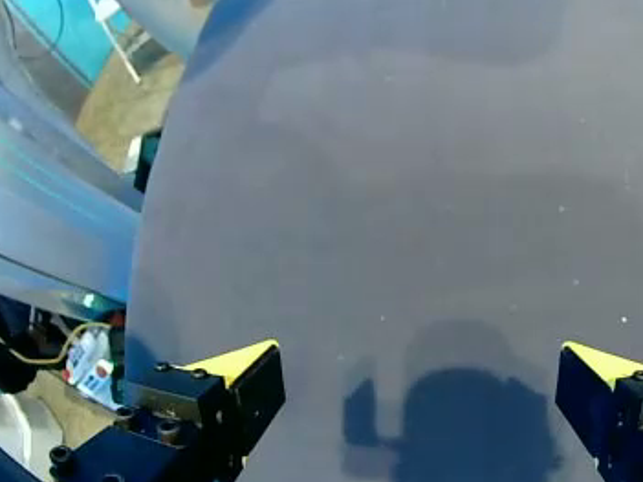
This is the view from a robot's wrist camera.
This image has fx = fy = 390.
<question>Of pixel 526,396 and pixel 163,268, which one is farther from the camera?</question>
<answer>pixel 163,268</answer>
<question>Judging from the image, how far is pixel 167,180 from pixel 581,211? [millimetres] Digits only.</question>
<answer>358</answer>
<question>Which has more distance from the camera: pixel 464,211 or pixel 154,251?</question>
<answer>pixel 154,251</answer>
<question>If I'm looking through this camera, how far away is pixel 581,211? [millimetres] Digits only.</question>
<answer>217</answer>
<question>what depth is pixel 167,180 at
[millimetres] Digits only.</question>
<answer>356</answer>
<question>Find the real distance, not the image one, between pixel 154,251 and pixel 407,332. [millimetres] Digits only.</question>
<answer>235</answer>
